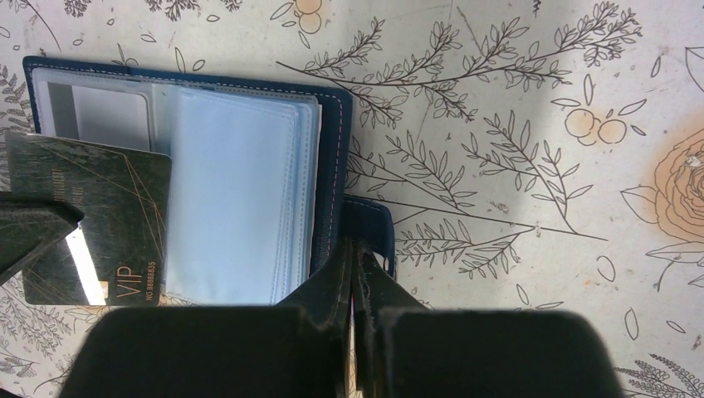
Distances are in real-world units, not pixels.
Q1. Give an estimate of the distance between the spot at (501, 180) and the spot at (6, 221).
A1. around 0.187 m

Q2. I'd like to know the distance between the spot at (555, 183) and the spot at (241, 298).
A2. around 0.133 m

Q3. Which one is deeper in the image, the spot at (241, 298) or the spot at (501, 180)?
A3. the spot at (241, 298)

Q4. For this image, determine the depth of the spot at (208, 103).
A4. around 0.137 m

